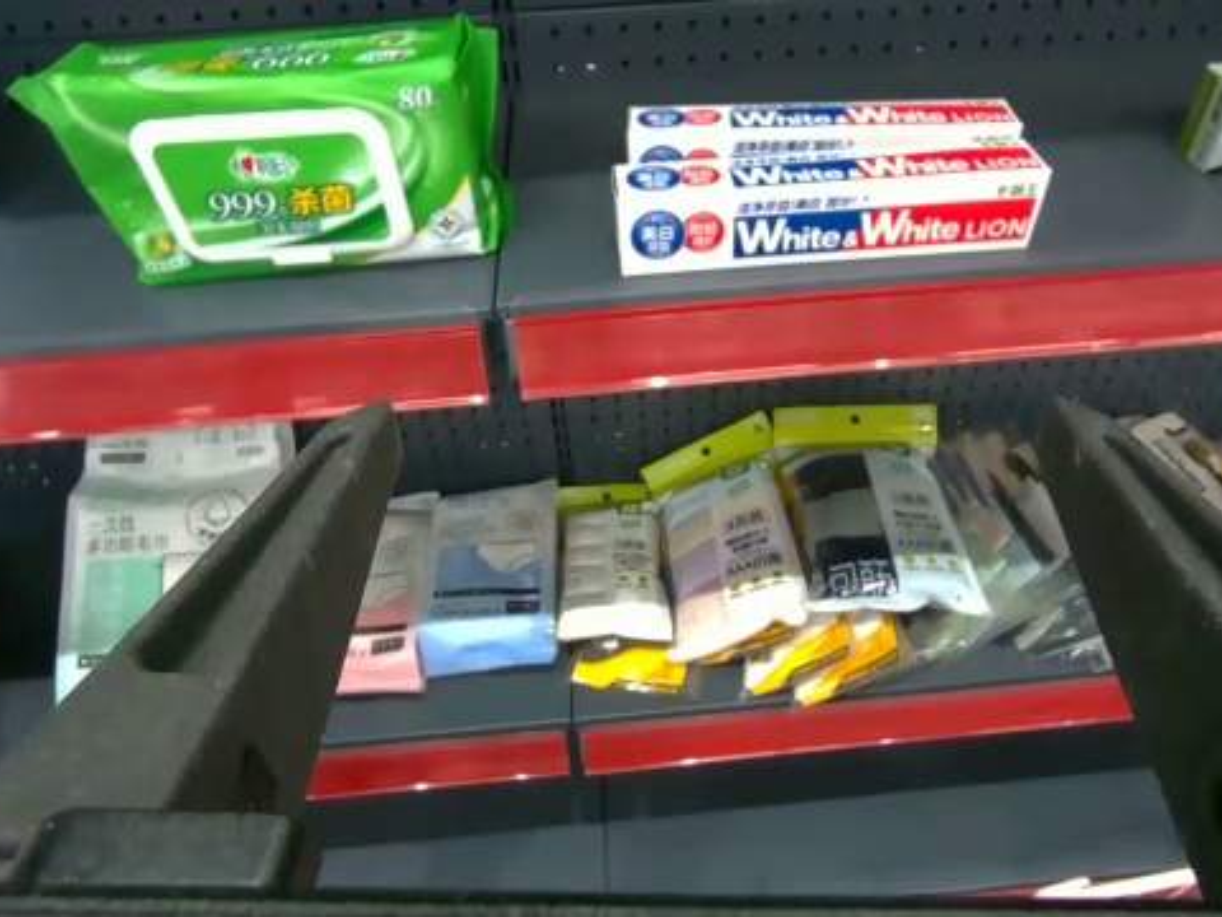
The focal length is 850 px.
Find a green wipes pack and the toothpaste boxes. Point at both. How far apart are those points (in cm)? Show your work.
Green wipes pack: pixel (283, 154), depth ≈ 38.5 cm
Toothpaste boxes: pixel (831, 192), depth ≈ 40.1 cm
Difference in the image plane ≈ 25.2 cm
Depth difference = 40.1 − 38.5 = 1.6 cm
Total distance = √(difference in the image plane² + depth difference²) = √(25.2² + 1.6²) = 25.3 cm
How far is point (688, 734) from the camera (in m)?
0.709
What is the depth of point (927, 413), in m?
0.828
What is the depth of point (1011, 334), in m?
0.424
